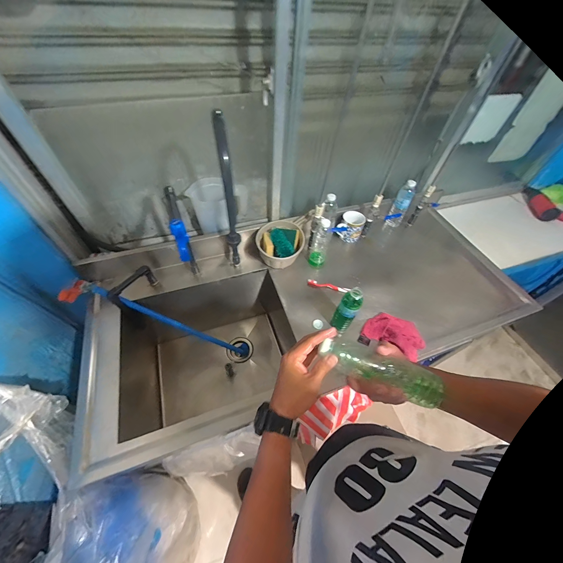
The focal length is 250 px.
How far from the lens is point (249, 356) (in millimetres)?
1134

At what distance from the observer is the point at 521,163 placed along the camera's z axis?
131.2 centimetres

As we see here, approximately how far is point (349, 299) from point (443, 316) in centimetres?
41.8

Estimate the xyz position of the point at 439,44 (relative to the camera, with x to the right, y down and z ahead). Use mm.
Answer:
(479, -720, 770)

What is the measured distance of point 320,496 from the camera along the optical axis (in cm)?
41.0

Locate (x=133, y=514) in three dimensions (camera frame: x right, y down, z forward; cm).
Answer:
(-40.6, 64.1, 69.6)

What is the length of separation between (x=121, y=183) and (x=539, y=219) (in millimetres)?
1814

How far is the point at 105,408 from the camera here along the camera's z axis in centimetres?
66.7

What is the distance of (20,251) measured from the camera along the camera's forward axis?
2.448 feet

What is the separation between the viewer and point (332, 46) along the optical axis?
2.765 feet

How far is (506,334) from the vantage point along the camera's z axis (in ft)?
5.494

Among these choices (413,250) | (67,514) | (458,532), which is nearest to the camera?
(458,532)

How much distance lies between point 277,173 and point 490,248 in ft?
4.005

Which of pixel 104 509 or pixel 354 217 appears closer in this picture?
pixel 104 509

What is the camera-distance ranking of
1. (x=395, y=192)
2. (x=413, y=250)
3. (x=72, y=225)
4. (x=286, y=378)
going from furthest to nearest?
(x=395, y=192), (x=413, y=250), (x=72, y=225), (x=286, y=378)

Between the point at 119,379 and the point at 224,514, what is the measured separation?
3.246ft

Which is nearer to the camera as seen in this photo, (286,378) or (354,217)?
(286,378)

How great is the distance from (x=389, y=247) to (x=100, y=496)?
1265mm

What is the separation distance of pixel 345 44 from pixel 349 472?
111.6 cm

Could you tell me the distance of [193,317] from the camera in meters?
1.077

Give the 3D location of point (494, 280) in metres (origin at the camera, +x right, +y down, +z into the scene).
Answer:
(0.809, -0.004, 0.964)

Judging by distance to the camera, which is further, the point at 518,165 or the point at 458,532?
the point at 518,165

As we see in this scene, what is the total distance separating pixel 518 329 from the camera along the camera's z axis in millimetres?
1681
